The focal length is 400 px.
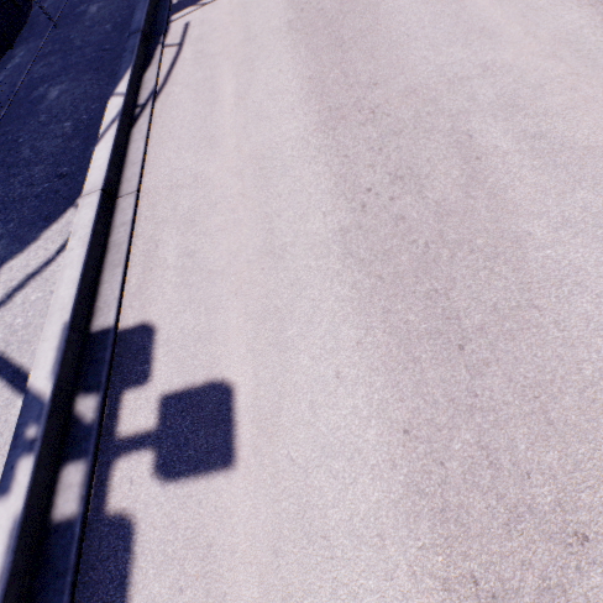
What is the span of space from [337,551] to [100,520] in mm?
1982

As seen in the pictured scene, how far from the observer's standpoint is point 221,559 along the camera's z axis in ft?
9.29

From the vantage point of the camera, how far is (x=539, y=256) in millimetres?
3159

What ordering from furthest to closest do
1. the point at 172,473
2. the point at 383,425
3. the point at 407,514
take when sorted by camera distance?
the point at 172,473, the point at 383,425, the point at 407,514

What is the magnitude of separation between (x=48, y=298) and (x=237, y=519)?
13.4 feet

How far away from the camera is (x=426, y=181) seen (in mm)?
3928

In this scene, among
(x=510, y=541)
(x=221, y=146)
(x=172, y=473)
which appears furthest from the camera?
(x=221, y=146)

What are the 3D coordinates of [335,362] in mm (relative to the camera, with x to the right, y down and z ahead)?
(281, 502, 3283)

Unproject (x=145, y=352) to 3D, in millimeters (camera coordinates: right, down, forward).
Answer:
(-1577, 513, 4014)

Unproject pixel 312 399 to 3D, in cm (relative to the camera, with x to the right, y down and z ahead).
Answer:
(8, 78, 319)

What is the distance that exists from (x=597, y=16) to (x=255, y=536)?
245 inches

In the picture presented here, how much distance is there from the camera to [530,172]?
3578 millimetres

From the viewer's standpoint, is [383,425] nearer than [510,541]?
No

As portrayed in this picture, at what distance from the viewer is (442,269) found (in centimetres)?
338

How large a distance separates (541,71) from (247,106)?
3.75 meters

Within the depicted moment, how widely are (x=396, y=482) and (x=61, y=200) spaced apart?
652cm

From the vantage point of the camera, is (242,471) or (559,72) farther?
(559,72)

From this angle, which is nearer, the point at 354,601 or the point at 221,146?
the point at 354,601

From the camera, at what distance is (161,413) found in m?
3.59

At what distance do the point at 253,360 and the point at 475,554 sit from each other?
6.89 ft

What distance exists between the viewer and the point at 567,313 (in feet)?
9.44

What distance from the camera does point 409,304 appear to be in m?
3.32

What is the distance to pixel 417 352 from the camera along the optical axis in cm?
310
